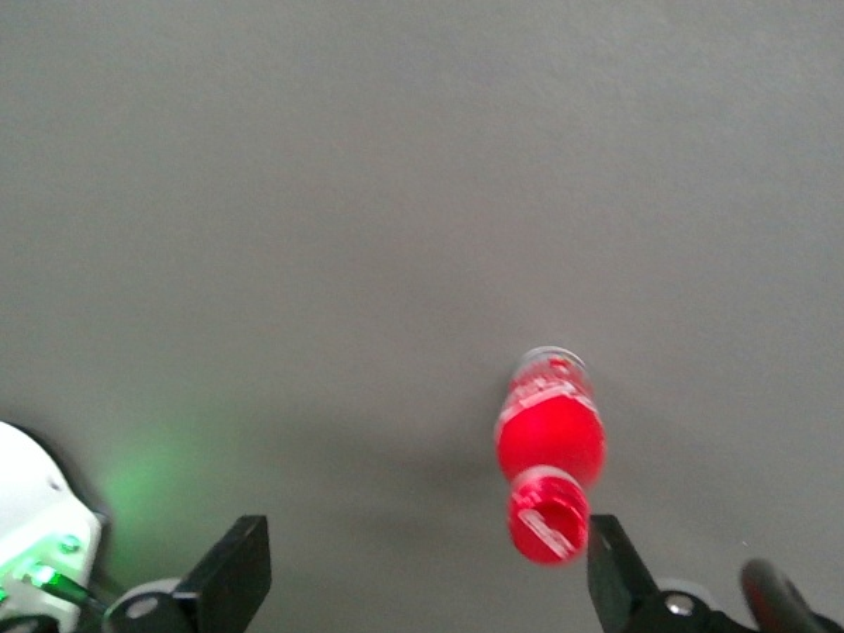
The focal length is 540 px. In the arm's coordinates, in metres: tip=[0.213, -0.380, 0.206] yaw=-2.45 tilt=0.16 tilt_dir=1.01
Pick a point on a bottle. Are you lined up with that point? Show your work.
Bottle: at (549, 432)
Where the gripper would land: (492, 358)
Gap right in the image: about 0.038 m
Gap up in the image: about 0.001 m
Image right, in the arm's axes = (cos(yaw), sin(yaw)) = (cos(-2.45), sin(-2.45)) = (-0.770, -0.638)
Image up, in the arm's axes = (-sin(yaw), cos(yaw)) = (0.638, -0.770)
Move = gap right * image right + gap up * image up = 0.038 * (-0.770, -0.638) + 0.001 * (0.638, -0.770) = (-0.029, -0.025) m
Goal = tip + move = (0.213, -0.380) + (-0.029, -0.025) = (0.184, -0.405) m
Length of the move = sqrt((-0.029)^2 + (-0.025)^2) = 0.038 m
Lined up (within 0.02 m)? 0.038 >= 0.02, so no
